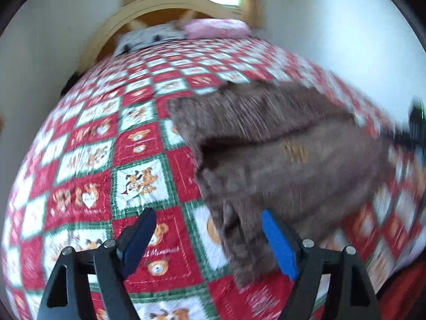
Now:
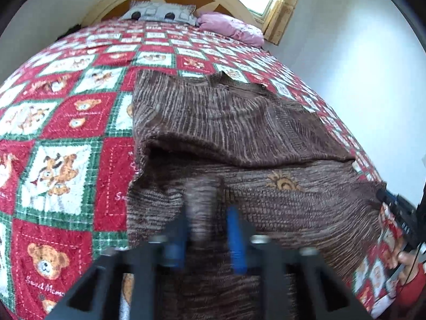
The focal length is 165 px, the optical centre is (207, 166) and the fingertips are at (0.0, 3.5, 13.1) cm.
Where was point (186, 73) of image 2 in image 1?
[200, 90]
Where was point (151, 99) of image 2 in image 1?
[186, 119]
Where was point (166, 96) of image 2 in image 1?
[195, 114]
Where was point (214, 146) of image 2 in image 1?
[237, 135]
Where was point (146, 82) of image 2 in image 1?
[177, 108]
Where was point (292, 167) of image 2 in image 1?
[297, 135]
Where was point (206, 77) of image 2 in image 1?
[216, 89]
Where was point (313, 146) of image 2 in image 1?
[312, 115]
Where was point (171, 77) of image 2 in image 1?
[192, 99]
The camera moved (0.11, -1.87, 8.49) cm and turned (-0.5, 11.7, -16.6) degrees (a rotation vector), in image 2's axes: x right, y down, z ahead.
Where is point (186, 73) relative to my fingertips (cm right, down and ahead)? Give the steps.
Match in image 1: (200, 90)
Lens distortion: too large to triangulate
Depth by eye ≈ 26.0 cm
Right of the camera ≈ -3.8 cm
Down from the camera ≈ -16.6 cm
From the fingertips = (right, down, depth) − fingertips = (-3.8, -16.6, 26.0) − (0.0, 3.5, 13.1) = (-3.8, -20.1, 12.9) cm
Is that point where the fingertips would close? no
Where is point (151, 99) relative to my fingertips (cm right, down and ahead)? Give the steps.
Match in image 1: (186, 119)
Lens distortion: too large to triangulate
Depth by eye ≈ 16.9 cm
Right of the camera ≈ -6.5 cm
Down from the camera ≈ -7.6 cm
From the fingertips = (right, down, depth) − fingertips = (-6.5, -7.6, 16.9) − (0.0, 3.5, 13.1) = (-6.5, -11.1, 3.8) cm
Is that point where the fingertips would close? no
